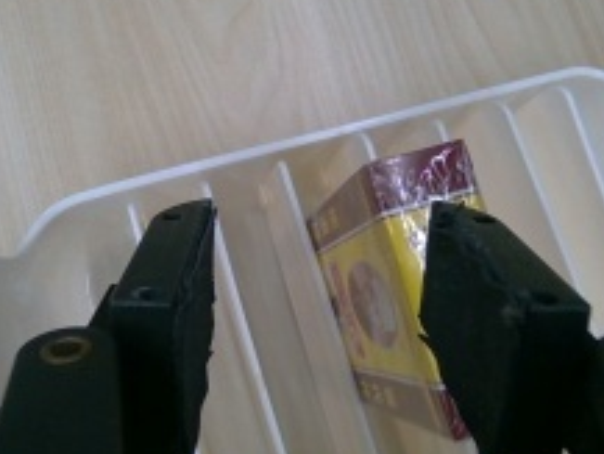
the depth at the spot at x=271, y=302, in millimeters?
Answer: 245
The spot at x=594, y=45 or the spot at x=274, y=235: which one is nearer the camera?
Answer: spot at x=274, y=235
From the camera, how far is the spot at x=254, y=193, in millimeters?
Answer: 248
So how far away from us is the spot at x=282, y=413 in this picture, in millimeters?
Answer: 239
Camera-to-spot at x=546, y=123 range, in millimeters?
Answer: 251
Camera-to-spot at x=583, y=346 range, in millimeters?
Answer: 73
